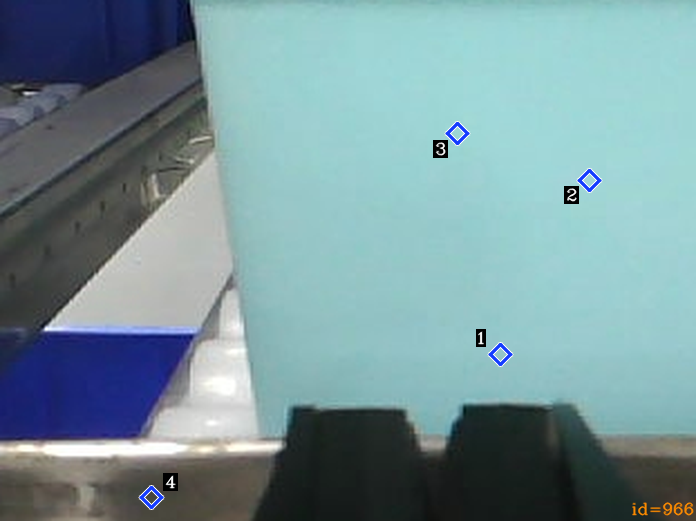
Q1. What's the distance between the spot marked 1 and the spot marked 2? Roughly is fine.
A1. 4 cm

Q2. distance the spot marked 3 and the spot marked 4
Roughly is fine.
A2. Roughly 9 cm.

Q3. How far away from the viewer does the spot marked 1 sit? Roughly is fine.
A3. About 22 cm from the camera.

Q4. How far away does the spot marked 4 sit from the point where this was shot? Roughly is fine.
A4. Depth: 21 cm.

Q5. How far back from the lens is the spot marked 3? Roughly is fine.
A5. Somewhere near 20 cm.

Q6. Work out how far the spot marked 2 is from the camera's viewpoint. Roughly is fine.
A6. Depth: 20 cm.

